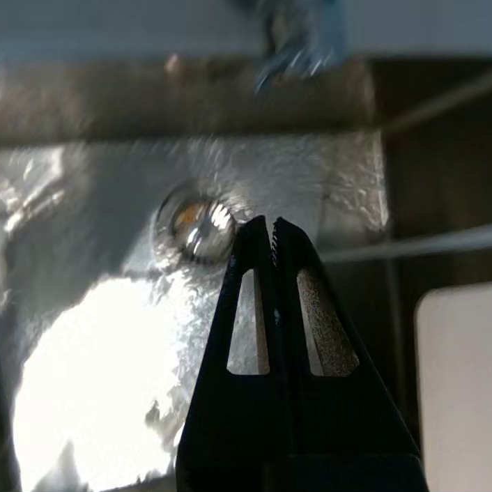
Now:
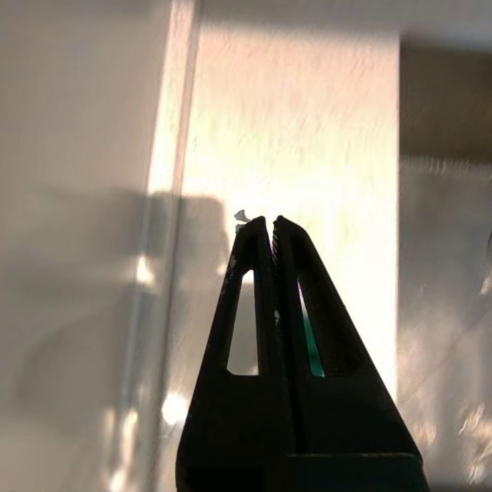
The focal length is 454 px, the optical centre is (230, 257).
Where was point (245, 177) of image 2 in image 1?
out of view
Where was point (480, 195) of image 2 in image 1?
[136, 177]
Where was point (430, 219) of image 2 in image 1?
[84, 216]
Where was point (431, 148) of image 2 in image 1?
[41, 144]
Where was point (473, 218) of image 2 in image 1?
[134, 203]
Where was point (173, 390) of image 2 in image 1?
out of view
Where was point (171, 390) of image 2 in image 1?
out of view
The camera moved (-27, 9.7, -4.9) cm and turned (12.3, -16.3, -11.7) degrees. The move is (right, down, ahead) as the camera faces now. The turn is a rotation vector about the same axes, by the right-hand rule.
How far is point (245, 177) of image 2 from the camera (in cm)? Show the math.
In image 1: out of view, so can't triangulate
Depth by eye ≈ 31.7 cm
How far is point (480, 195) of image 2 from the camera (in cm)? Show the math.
In image 1: (136, 177)
Lens distortion: small
With the camera's turn undone = (136, 177) rotated by (-12.3, 16.3, 11.7) degrees = (274, 272)
Disparity in x = 274 - 480 = -206 px
Pixels from centre = 274 - 230 = 44 px
Depth = (focal length · move right - pixels from centre · move ahead) / disparity = (454 · (-27) - 44 · (-4.9)) / (-206) = (-12258 - (-215.6)) / (-206) = -12042.4 / (-206) = 58.5 cm
